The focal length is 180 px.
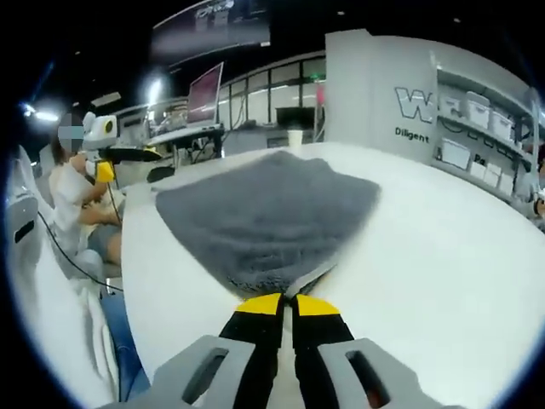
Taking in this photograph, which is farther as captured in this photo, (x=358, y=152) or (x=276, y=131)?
(x=276, y=131)

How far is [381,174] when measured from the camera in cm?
49.0

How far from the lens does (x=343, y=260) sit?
18.5 centimetres

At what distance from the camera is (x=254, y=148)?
229.5 centimetres

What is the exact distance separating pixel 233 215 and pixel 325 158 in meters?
0.499

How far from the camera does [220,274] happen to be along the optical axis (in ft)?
0.544

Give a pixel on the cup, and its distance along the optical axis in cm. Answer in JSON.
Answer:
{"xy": [295, 137], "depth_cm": 78.3}

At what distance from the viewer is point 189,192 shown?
0.326 m

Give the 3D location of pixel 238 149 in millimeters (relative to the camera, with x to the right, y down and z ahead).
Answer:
(-650, -909, 2471)

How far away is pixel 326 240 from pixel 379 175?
1.287 ft

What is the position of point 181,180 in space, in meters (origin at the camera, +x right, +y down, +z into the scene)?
(-0.275, -0.086, 0.433)

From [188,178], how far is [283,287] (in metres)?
0.437

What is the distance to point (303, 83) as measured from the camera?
3.091 metres

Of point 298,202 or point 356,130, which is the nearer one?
point 298,202

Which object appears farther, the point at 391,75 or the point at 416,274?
the point at 391,75

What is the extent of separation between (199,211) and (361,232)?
240mm

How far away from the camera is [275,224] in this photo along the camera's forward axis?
0.705ft

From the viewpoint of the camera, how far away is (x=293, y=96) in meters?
3.403
